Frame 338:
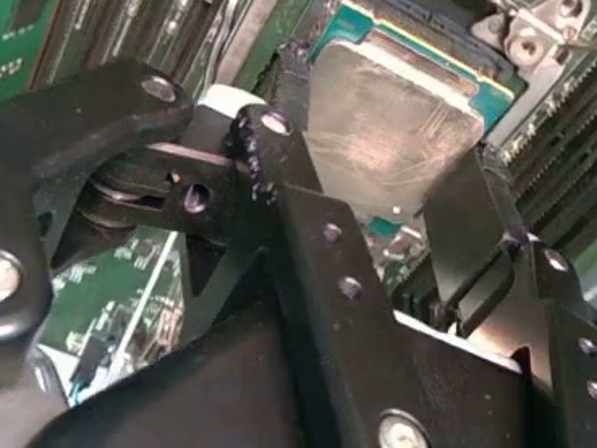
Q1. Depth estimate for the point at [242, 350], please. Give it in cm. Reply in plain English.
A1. Close to 7.2 centimetres.

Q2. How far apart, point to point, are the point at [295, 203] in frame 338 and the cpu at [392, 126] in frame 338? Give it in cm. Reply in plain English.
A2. Just about 6.2 centimetres.

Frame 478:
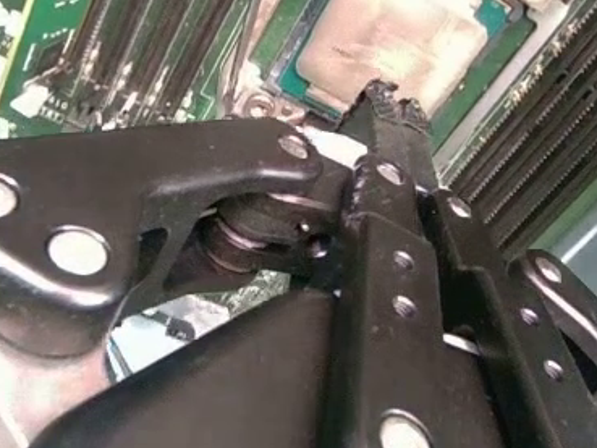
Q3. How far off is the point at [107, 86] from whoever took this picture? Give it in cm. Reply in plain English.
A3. 18.7 centimetres.

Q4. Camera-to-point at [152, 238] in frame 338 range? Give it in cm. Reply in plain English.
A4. Close to 20.1 centimetres.

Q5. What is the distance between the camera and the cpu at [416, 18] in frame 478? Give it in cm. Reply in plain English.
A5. Somewhere near 16.7 centimetres.

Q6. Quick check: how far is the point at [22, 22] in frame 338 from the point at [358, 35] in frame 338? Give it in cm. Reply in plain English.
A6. Straight line: 7.2 centimetres.

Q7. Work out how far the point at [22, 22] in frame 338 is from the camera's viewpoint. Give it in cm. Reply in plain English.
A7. Maybe 13.7 centimetres.

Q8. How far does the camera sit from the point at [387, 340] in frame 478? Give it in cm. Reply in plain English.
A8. Depth: 7.4 centimetres.

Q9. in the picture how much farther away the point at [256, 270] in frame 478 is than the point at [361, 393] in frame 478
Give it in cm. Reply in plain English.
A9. The point at [256, 270] in frame 478 sits 4.7 centimetres further back.

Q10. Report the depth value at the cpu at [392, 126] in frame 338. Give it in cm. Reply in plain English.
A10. 14.4 centimetres.

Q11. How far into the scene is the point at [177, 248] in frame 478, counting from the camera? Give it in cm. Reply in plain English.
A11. It's roughly 10.0 centimetres from the lens.

